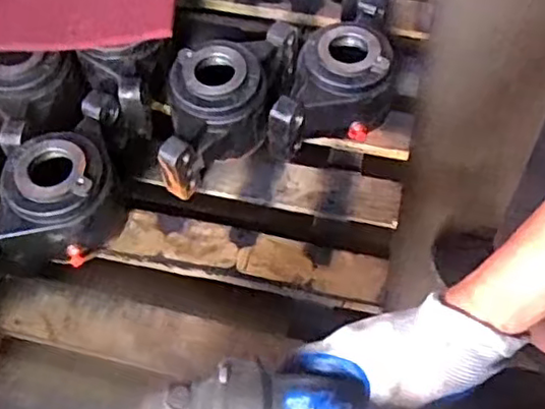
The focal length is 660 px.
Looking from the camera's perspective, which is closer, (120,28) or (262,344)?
(262,344)

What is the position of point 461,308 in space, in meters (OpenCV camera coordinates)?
(0.114, 0.063, 0.395)

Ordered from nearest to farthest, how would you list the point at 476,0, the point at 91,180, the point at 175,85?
the point at 91,180
the point at 175,85
the point at 476,0

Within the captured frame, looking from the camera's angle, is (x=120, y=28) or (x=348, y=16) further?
(x=348, y=16)

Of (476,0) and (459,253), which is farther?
(476,0)

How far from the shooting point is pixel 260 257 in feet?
2.320

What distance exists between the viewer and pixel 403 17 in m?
0.908

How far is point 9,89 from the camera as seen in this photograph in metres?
0.738

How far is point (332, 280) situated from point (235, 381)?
0.285 m

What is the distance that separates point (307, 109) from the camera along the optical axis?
729mm

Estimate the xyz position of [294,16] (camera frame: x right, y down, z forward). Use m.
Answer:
(0.030, -0.259, 0.911)

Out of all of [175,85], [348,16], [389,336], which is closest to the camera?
[389,336]

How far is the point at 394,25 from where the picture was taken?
0.903 metres

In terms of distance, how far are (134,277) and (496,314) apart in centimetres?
52.5

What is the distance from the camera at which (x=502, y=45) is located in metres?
0.990

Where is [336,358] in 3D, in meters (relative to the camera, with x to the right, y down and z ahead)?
(0.042, 0.102, 0.433)

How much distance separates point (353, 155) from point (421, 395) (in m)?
0.450

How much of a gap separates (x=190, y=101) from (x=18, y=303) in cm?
27.8

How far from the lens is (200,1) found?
933 millimetres

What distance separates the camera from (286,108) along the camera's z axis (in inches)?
27.86

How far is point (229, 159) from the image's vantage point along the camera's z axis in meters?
0.777

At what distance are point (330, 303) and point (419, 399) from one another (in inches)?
12.08

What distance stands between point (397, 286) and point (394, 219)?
9.9cm
